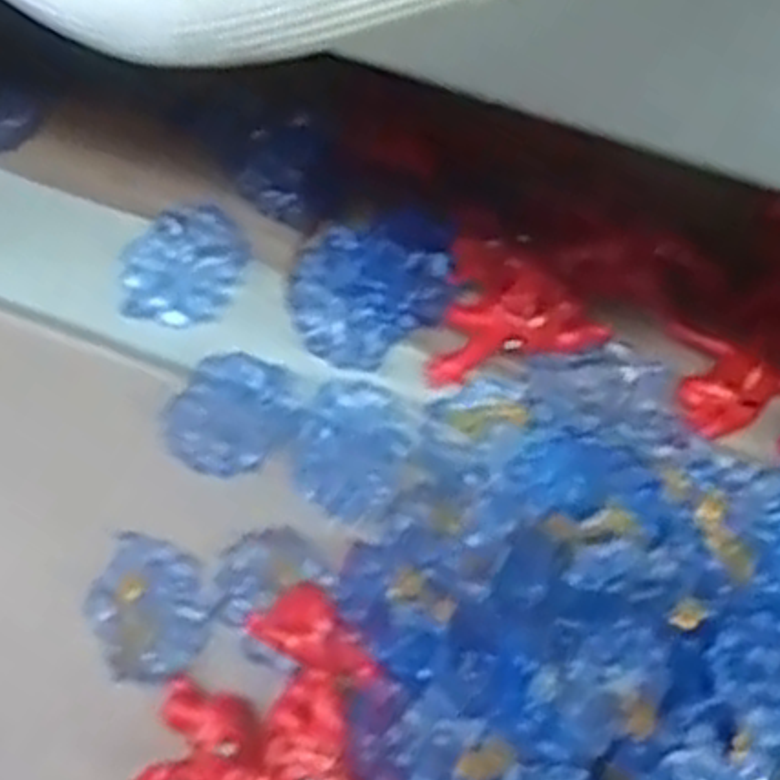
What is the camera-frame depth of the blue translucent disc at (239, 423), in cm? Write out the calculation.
Edges: (163, 417), (297, 417)
Real size across the view ~ 3.8 cm
Size in pixels = 297 - 163 = 134 px
Focal length ~ 1270 px
Distance from the camera = focal length * real size / size in pixels = 1270 * 3.8 / 134 = 36.0 cm
